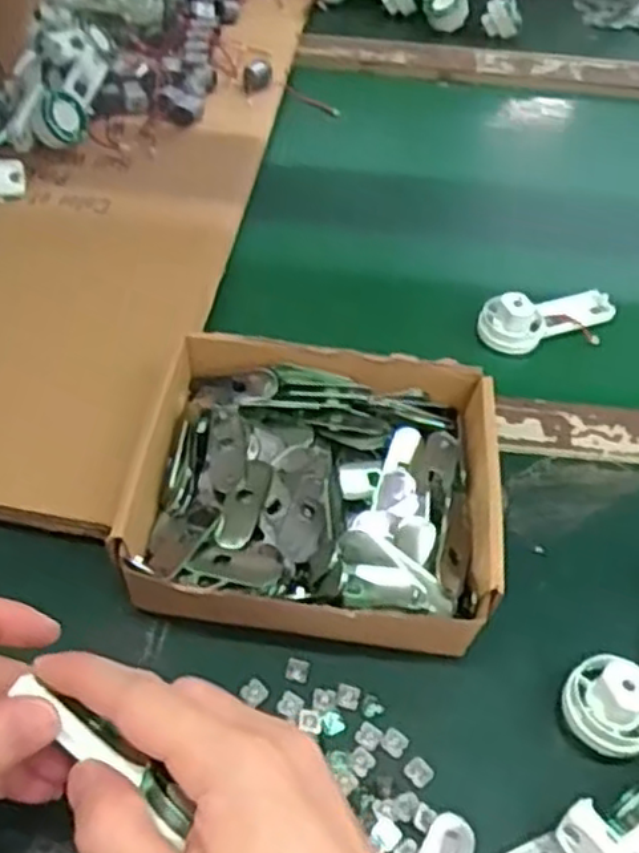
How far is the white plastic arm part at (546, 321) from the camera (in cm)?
55.4
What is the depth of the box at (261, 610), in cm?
43.1
